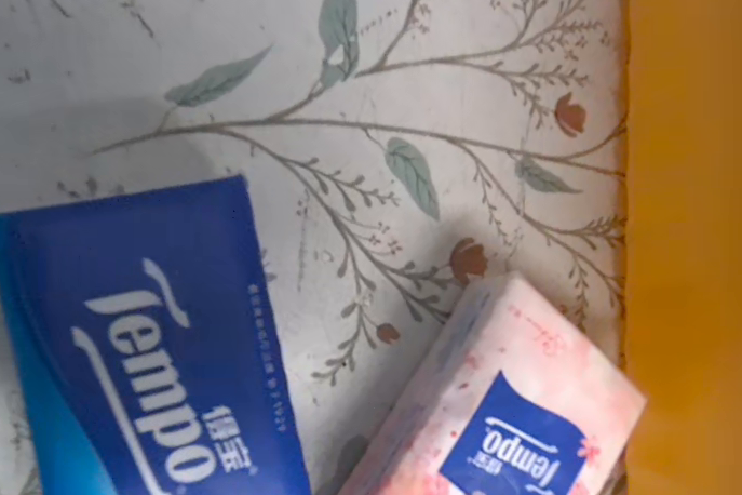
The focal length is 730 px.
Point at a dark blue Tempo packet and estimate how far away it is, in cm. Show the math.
Position in the image: (133, 283)
Edge pixels: (28, 412), (280, 356)
Span in the image = sqrt((280 - 28)**2 + (412 - 356)**2) = 258 px
Physical span ~ 4.9 cm
Depth = focal length * physical span / span in the image = 730 * 4.9 / 258 = 13.9 cm
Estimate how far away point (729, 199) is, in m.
0.17
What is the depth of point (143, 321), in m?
0.14
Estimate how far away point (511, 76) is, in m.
0.21
